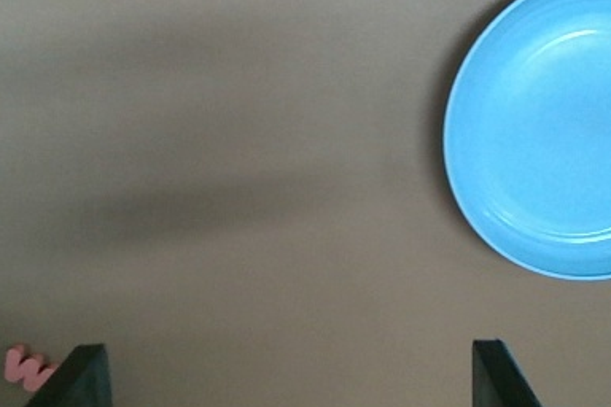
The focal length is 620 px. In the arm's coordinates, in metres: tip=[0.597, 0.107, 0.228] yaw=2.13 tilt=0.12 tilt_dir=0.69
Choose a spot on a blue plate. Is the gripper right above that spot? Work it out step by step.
Blue plate: at (603, 131)
Where the gripper would land: (306, 136)
Offset right in the image ≈ 0.190 m
Offset up in the image ≈ 0.002 m
Image right, in the arm's axes = (cos(yaw), sin(yaw)) = (cos(2.13), sin(2.13)) = (-0.531, 0.848)
Image up, in the arm's axes = (-sin(yaw), cos(yaw)) = (-0.848, -0.531)
Move = offset right * image right + offset up * image up = 0.190 * (-0.531, 0.848) + 0.002 * (-0.848, -0.531) = (-0.103, 0.160) m
Target = tip + move = (0.597, 0.107) + (-0.103, 0.160) = (0.494, 0.267) m
Length of the move = sqrt((-0.103)^2 + 0.160^2) = 0.190 m
Lined up (within 0.02 m)? 0.190 >= 0.02, so no
